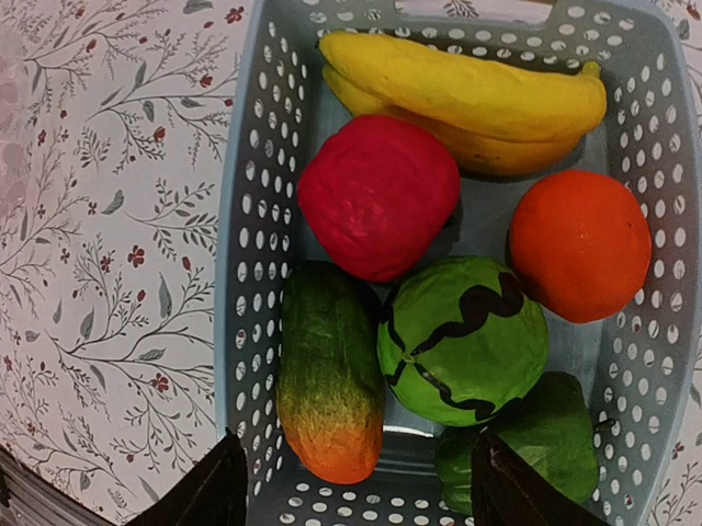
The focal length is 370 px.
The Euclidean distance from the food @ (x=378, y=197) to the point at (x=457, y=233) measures 8 centimeters.
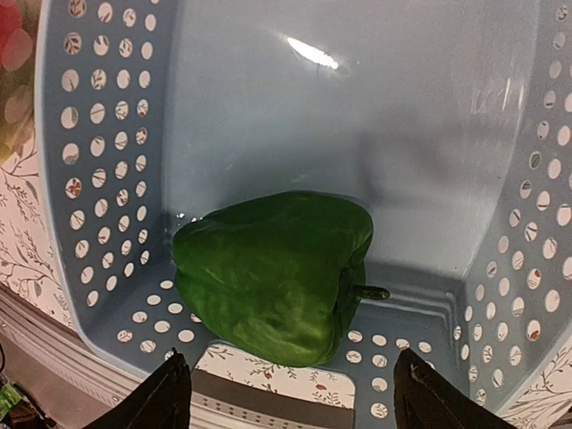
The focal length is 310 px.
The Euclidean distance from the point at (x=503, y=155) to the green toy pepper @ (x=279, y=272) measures 13 centimeters.
